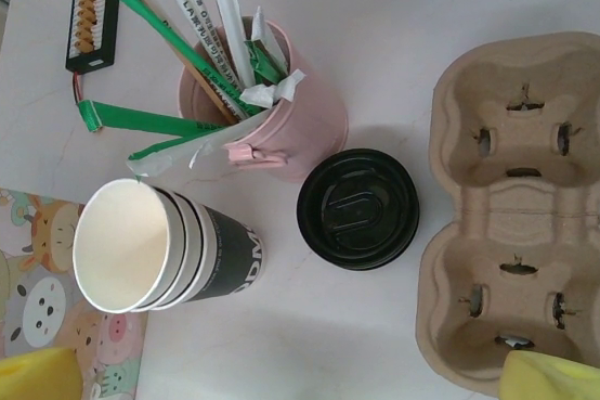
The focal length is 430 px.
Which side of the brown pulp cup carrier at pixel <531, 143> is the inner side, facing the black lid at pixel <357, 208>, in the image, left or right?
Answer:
left
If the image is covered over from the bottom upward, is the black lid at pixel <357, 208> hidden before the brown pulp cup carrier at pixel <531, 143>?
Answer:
yes
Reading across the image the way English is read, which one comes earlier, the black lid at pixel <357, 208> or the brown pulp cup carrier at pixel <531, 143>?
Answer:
the black lid
